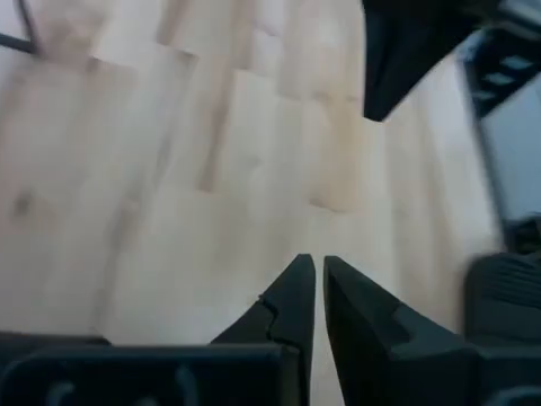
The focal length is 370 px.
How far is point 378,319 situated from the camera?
65 mm

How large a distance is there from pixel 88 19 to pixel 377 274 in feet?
1.235

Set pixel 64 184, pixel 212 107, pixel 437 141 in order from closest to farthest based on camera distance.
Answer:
pixel 64 184 < pixel 212 107 < pixel 437 141

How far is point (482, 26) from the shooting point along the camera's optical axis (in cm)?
18.5

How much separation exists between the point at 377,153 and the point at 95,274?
0.994 feet

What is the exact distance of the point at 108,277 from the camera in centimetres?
25.9

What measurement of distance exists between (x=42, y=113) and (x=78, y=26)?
114mm

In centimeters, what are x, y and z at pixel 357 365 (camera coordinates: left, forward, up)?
(-1.7, 6.8, -3.1)

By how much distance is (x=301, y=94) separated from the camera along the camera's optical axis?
416mm

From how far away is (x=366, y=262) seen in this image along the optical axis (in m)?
0.331

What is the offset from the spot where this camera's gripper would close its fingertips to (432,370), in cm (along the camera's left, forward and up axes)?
(-0.5, -6.6, 0.0)

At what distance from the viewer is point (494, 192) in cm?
44.4

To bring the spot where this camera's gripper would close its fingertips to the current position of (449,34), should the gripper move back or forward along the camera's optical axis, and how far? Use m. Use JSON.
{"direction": "forward", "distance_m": 0.082}

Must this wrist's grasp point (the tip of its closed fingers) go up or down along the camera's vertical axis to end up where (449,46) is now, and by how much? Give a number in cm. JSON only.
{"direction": "up", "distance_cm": 10.6}

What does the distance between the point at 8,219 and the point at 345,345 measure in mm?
269

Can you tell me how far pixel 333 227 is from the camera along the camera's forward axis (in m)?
0.338

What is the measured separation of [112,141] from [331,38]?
1.087 feet

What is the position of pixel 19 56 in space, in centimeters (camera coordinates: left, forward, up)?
(21.8, 32.6, 12.7)

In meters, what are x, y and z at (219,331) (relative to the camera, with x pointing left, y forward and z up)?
(0.037, 0.264, -0.092)

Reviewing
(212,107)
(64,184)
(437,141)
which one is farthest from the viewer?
(437,141)

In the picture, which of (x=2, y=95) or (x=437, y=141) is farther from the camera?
(x=437, y=141)

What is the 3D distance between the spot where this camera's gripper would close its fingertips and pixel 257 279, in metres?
0.189

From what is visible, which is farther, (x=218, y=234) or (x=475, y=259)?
(x=475, y=259)

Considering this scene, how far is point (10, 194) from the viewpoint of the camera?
26.7 cm

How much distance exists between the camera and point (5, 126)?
11.43 inches

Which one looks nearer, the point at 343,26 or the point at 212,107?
the point at 212,107

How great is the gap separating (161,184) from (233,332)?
0.262 metres
